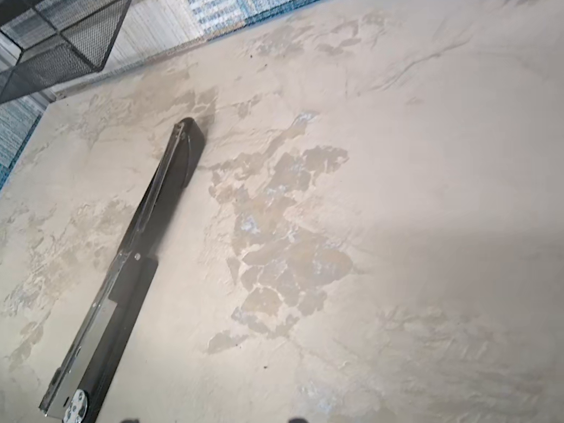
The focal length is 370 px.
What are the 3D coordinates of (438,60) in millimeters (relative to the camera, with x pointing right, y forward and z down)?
(109, 301, -102)

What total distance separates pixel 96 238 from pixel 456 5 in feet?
1.265

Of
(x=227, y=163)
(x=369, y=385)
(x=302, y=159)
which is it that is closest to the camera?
(x=369, y=385)

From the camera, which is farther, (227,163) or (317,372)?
(227,163)

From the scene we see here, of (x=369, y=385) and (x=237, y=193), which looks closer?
(x=369, y=385)

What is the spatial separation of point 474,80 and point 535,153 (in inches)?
2.64

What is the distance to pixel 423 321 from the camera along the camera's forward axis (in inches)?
8.45

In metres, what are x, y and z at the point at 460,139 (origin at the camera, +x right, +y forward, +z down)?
(0.108, 0.261, -0.041)

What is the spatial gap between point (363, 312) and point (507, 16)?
21.8cm

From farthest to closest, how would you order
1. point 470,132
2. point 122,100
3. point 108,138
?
1. point 122,100
2. point 108,138
3. point 470,132

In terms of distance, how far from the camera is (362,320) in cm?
22.7

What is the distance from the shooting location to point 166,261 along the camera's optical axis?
32.0 centimetres

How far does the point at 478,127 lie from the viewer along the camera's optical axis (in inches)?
10.26

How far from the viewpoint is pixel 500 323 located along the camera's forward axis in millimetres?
202

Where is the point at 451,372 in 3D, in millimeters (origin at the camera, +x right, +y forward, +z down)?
(82, 198, 76)

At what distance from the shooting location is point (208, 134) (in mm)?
382

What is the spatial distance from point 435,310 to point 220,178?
20.4cm

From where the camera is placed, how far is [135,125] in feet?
1.522

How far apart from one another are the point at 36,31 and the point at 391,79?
576 millimetres

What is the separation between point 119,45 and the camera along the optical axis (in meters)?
0.562

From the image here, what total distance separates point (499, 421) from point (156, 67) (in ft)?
1.705

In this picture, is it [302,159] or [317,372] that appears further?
[302,159]

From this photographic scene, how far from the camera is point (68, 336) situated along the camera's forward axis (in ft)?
1.076
